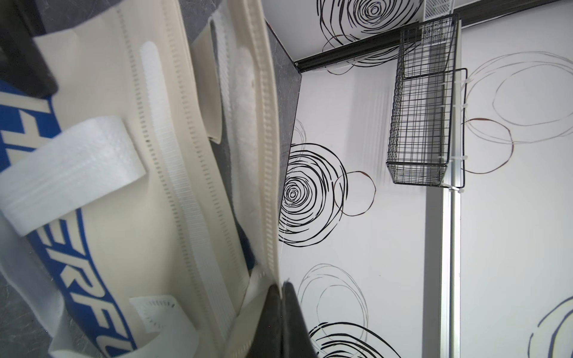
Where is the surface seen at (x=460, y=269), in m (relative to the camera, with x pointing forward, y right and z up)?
(0.412, 0.369, -0.176)

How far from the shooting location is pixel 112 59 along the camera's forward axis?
9.1 cm

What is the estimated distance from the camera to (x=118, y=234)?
3.94 inches

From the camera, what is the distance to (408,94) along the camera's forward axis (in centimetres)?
51.5

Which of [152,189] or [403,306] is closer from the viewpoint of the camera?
[152,189]

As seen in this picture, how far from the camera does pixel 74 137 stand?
87 millimetres

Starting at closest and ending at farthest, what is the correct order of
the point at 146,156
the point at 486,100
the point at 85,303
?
1. the point at 146,156
2. the point at 85,303
3. the point at 486,100

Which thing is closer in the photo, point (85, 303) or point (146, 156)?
point (146, 156)

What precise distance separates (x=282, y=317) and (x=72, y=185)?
107 millimetres

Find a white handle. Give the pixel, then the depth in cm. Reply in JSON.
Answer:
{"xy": [71, 167], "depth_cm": 9.0}

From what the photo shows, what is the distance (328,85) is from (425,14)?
29.8cm

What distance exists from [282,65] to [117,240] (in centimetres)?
61.7

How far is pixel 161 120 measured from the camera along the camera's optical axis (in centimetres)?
8.9

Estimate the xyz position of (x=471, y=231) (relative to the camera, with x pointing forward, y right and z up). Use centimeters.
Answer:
(41.8, 39.8, -10.3)

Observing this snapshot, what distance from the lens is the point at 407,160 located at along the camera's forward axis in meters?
0.50

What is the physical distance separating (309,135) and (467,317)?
0.55 meters

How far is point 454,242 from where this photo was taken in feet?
1.31

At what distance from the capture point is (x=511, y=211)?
15.56 inches
